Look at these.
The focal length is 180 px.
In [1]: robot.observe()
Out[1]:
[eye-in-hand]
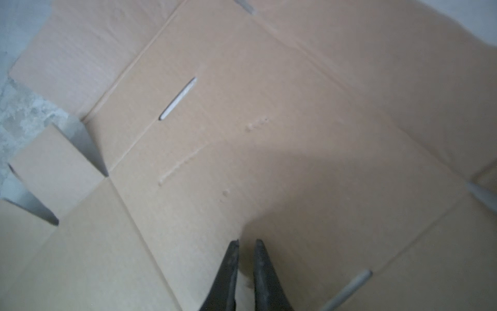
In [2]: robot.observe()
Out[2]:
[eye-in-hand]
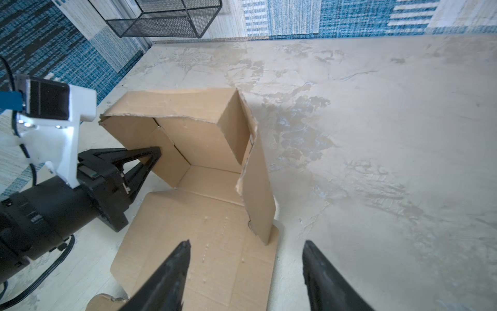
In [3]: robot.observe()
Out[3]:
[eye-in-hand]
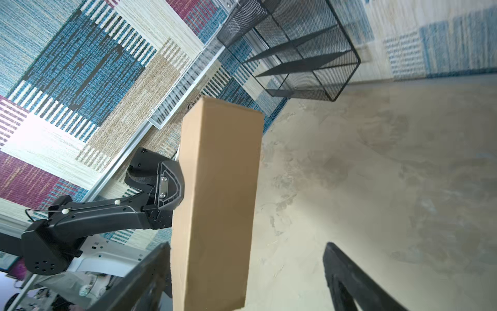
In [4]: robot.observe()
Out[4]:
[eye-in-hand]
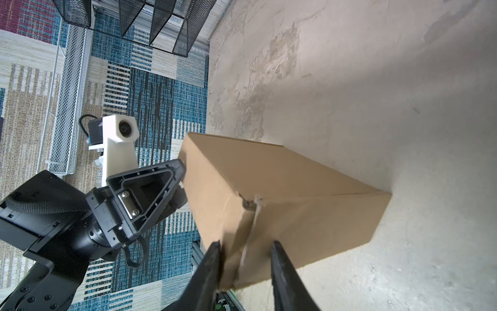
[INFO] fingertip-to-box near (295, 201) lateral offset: right 2.9 centimeters
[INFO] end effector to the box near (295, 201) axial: 1.3 centimeters
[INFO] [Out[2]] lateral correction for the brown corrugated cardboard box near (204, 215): left
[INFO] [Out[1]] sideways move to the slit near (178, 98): left 4.7 centimeters
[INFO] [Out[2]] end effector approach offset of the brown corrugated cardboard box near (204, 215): 14.4 centimeters
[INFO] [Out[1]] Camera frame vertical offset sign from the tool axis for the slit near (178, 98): up
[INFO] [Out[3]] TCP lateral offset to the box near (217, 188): left 1.9 centimeters
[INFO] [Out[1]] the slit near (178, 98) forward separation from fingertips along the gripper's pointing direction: 7.0 centimeters
